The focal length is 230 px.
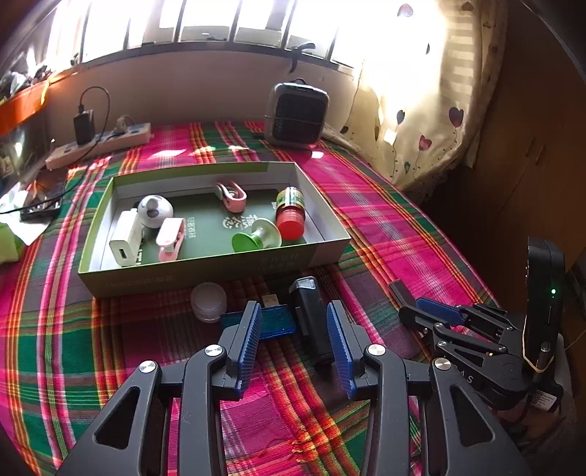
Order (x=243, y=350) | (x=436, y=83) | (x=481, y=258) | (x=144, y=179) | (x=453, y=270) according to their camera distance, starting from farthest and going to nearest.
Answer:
(x=481, y=258) > (x=436, y=83) > (x=453, y=270) > (x=144, y=179) > (x=243, y=350)

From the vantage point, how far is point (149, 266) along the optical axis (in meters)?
0.137

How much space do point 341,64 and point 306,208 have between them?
1.831 ft

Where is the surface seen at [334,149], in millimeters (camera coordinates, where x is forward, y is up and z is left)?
(489, 233, -100)

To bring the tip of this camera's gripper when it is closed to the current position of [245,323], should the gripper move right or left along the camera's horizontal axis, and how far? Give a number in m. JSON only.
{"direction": "left", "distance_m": 0.021}

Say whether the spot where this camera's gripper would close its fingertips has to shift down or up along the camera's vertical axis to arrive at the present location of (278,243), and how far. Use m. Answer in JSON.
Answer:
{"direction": "up", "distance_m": 0.040}

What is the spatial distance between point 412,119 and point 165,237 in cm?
67.5

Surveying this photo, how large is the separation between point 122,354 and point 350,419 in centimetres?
17.3

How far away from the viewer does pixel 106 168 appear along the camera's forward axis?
26.1cm

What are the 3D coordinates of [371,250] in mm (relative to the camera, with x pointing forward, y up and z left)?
(258, -2, -94)

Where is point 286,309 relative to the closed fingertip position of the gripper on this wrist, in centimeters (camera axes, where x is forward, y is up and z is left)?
(3.4, -1.1, 0.4)

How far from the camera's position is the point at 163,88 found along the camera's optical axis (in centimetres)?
37.8

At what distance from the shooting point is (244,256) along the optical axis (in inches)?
6.61

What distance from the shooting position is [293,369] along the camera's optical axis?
0.147 metres

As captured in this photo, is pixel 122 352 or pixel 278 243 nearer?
pixel 122 352

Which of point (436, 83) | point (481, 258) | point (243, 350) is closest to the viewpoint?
point (243, 350)

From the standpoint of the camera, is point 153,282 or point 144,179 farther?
point 144,179

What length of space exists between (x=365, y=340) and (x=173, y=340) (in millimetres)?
132

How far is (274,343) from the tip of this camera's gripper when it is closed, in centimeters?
4.7

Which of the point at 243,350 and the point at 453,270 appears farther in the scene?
the point at 453,270

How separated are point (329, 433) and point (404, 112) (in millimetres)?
701

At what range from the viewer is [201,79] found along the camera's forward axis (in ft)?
1.330

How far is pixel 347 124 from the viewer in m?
0.596

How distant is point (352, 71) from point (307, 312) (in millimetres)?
712

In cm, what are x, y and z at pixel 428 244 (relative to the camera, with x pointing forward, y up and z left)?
(30.4, 0.8, -20.9)

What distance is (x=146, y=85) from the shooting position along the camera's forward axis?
352 mm

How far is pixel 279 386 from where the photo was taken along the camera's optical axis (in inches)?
5.36
